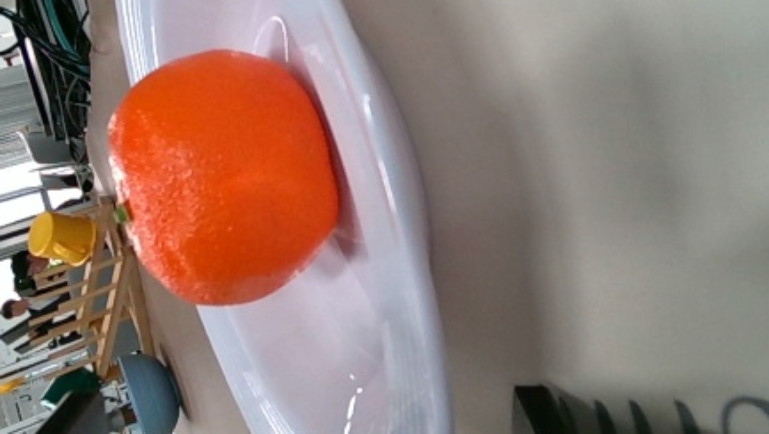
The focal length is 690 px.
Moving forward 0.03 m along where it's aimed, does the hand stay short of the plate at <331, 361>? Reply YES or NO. YES.
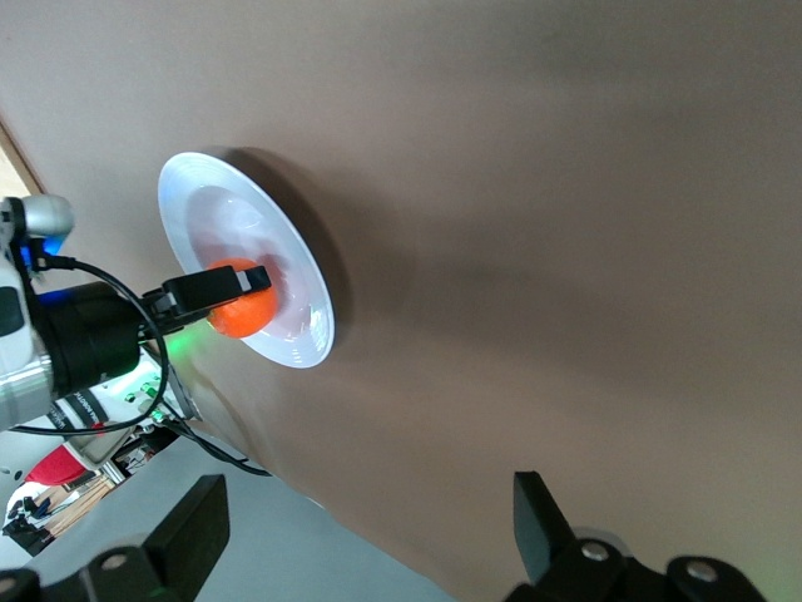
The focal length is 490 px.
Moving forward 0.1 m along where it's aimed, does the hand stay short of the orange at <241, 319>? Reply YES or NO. YES.
